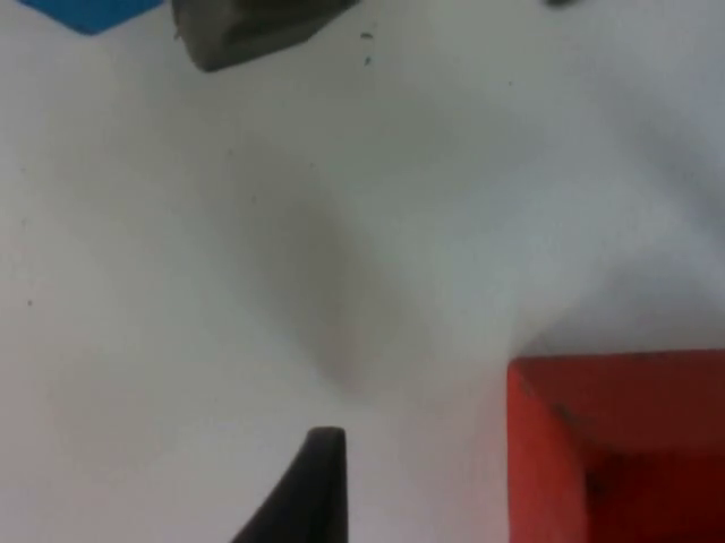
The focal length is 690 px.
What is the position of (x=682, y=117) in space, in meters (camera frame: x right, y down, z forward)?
(0.063, -0.034, 0.141)

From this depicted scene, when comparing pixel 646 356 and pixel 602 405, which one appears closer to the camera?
pixel 602 405

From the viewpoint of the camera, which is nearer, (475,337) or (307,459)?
(307,459)

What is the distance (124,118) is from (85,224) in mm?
23

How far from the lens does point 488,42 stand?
139 mm

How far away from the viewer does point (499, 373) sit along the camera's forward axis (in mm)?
149

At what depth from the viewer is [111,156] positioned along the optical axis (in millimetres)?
142

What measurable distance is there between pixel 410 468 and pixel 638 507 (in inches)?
2.42

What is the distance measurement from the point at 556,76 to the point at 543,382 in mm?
61

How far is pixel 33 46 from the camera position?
0.14 meters

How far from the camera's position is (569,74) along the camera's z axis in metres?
0.14

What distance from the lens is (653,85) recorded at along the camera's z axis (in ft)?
0.46

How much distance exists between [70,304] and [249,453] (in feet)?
0.16

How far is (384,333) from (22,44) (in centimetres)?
9.3

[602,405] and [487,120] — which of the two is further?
[487,120]

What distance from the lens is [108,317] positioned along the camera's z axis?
0.484ft

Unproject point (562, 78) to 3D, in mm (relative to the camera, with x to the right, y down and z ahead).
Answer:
(39, -41, 140)

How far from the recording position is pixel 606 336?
0.486ft

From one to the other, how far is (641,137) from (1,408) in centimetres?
14.6

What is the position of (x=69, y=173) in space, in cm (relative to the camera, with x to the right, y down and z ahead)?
(-6.1, -2.3, 14.3)

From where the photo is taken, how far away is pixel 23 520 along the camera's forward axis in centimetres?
15.4
